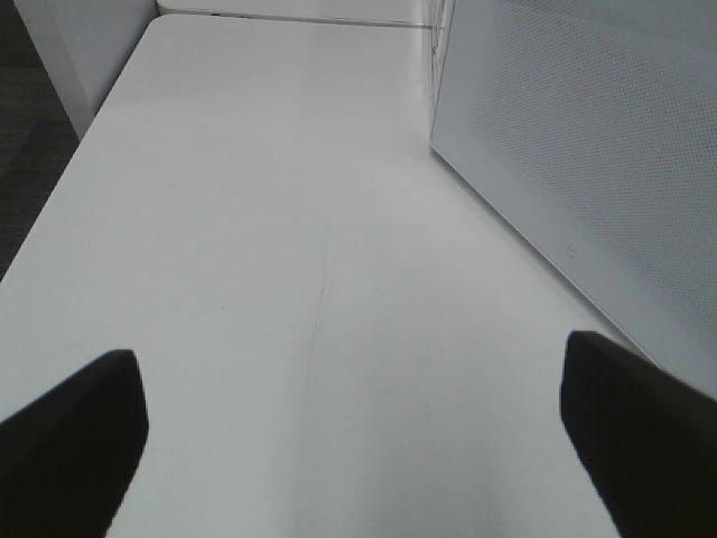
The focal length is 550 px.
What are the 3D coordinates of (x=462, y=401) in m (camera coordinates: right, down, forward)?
(0.073, 0.108, 0.382)

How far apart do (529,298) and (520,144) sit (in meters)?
0.121

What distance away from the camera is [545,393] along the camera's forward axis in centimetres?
38.7

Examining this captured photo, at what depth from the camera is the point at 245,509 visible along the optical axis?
33.5 cm

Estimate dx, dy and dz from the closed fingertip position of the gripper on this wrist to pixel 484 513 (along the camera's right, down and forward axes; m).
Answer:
(0.077, 0.130, 0.215)

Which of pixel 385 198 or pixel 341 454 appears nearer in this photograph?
pixel 341 454

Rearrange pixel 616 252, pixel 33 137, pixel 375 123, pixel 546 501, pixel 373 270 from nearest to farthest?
1. pixel 546 501
2. pixel 616 252
3. pixel 373 270
4. pixel 375 123
5. pixel 33 137

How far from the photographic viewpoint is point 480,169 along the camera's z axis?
0.494 m

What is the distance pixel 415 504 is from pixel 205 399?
154 millimetres

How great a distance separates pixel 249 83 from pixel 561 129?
1.194 feet

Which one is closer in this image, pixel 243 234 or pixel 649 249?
pixel 649 249

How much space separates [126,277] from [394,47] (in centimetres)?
41.6

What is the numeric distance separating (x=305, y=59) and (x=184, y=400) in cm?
42.5

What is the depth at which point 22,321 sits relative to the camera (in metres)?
0.416

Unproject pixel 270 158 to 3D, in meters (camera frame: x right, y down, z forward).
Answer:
(-0.084, -0.084, 0.539)

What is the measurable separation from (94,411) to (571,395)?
0.094 metres

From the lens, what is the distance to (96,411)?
0.100 meters

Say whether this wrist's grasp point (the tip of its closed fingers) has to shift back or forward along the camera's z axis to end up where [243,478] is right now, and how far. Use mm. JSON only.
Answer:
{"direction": "forward", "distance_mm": 226}

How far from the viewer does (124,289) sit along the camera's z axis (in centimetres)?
43.7

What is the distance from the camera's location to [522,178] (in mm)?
447

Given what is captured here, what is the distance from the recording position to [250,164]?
0.534 metres

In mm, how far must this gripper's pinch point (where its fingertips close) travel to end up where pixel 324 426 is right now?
264

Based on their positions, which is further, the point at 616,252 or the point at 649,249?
the point at 616,252

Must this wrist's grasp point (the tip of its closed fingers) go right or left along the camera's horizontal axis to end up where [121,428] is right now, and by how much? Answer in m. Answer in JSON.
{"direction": "left", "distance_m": 0.046}

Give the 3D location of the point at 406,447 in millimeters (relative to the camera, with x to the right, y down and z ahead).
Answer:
(32, 132, 361)

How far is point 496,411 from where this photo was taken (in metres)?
0.378

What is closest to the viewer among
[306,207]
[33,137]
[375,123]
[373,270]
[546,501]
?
[546,501]
